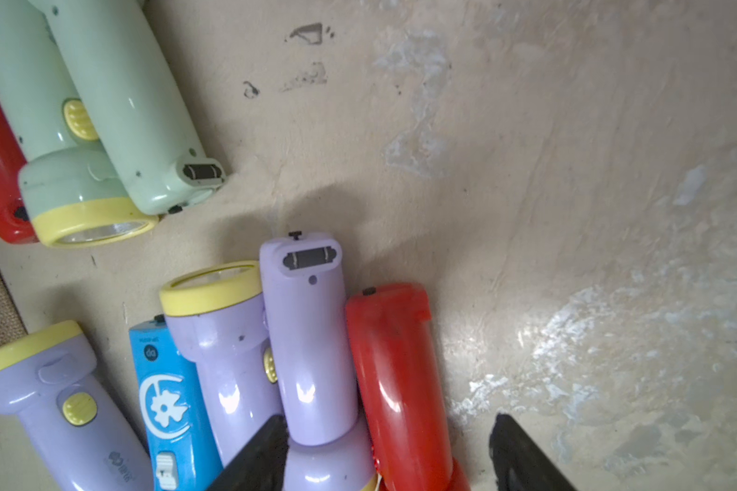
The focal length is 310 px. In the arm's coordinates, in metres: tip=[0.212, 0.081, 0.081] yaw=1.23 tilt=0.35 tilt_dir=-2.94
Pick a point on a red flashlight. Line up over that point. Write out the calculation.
Red flashlight: pixel (398, 385)
Where the gripper would land: (408, 379)
Error right in the picture ~ -0.005 m
Error up in the picture ~ -0.002 m
Picture right, in the arm's axes = (cos(yaw), sin(yaw)) = (cos(1.23), sin(1.23)) = (0.334, 0.942)
Picture up, in the arm's axes = (-sin(yaw), cos(yaw)) = (-0.942, 0.334)
Move = error right * picture right + error up * picture up = -0.005 * (0.334, 0.942) + (-0.002) * (-0.942, 0.334) = (0.000, -0.005) m
New position = tip + move = (0.212, 0.081) + (0.000, -0.005) = (0.212, 0.076) m
Length of the move = sqrt(0.000**2 + (-0.005)**2) = 0.005 m
Already lined up (within 0.02 m)? 0.005 < 0.02, so yes
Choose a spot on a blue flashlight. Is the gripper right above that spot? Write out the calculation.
Blue flashlight: pixel (166, 408)
Where the gripper would land: (408, 379)
Error right in the picture ~ -0.126 m
Error up in the picture ~ -0.032 m
Picture right, in the arm's axes = (cos(yaw), sin(yaw)) = (cos(1.23), sin(1.23)) = (0.334, 0.942)
Picture up, in the arm's axes = (-sin(yaw), cos(yaw)) = (-0.942, 0.334)
Move = error right * picture right + error up * picture up = -0.126 * (0.334, 0.942) + (-0.032) * (-0.942, 0.334) = (-0.012, -0.129) m
New position = tip + move = (0.212, 0.081) + (-0.012, -0.129) = (0.200, -0.048) m
Length of the move = sqrt((-0.012)**2 + (-0.129)**2) = 0.130 m
Lined up (within 0.02 m)? 0.130 >= 0.02, so no
